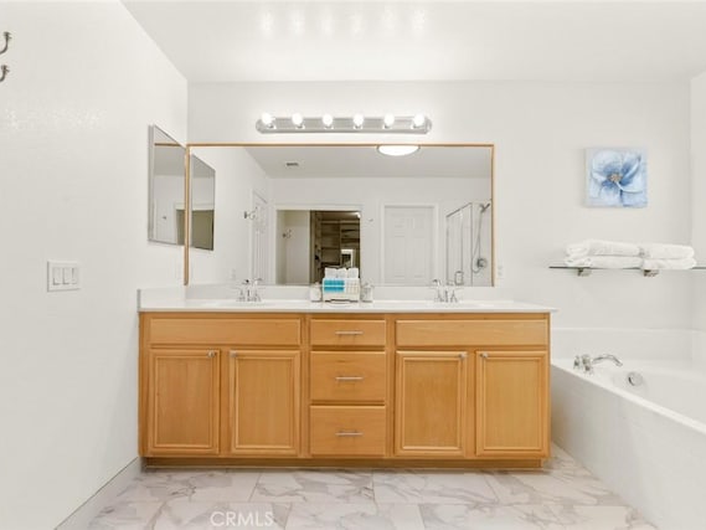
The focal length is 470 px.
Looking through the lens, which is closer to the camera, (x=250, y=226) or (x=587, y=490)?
(x=587, y=490)

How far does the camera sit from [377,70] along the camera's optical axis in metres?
2.75

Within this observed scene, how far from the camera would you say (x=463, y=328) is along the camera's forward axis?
7.61 ft

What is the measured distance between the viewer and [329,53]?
256 centimetres

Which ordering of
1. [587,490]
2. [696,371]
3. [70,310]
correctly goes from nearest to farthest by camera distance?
[70,310], [587,490], [696,371]

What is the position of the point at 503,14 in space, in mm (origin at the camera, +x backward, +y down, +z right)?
(-2174, -1158, 693)

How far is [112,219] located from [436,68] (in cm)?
194

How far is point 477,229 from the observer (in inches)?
115

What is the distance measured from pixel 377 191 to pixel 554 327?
4.56ft

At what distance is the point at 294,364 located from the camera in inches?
90.9

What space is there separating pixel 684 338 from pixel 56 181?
3.45 m

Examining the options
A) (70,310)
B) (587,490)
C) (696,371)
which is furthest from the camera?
(696,371)

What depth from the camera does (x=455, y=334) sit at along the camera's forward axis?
232 cm

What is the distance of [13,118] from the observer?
4.66 feet

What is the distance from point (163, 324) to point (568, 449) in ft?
7.42

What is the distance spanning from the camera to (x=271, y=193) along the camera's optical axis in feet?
9.60

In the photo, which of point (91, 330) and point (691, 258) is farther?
point (691, 258)

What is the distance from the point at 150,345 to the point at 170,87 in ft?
4.82

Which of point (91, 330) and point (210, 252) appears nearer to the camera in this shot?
point (91, 330)

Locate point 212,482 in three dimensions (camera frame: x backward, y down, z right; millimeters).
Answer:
(-2241, 1045, -675)

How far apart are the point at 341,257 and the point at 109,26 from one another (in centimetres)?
165

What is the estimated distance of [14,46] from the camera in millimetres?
1434

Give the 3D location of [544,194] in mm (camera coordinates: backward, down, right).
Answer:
(-2949, -443, 1195)
